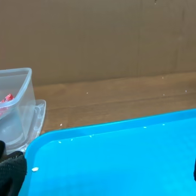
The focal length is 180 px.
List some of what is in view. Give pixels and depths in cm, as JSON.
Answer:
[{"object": "teal tray", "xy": [143, 147], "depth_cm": 32.8}]

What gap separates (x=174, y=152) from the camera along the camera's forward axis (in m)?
0.311

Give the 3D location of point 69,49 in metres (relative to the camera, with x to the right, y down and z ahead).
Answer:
(-0.090, -0.156, 0.575)

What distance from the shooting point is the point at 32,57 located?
0.580 m

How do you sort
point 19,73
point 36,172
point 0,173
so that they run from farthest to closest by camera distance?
point 19,73 → point 36,172 → point 0,173

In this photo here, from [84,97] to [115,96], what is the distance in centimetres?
9.1

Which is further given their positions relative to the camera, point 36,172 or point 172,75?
point 172,75

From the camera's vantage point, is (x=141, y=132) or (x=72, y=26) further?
(x=72, y=26)

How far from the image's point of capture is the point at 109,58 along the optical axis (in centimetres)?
59.6

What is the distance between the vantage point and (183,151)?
1.022 feet

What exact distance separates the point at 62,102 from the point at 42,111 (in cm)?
7.0

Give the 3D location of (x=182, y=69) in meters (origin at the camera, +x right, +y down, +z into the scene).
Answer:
(0.314, -0.106, 0.633)

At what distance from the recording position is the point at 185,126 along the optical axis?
0.373 m

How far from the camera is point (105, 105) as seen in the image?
0.477m

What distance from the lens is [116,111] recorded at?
17.59 inches

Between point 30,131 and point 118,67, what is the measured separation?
1.180 feet

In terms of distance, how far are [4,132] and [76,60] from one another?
33.7cm

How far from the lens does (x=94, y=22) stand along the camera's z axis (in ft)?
1.774
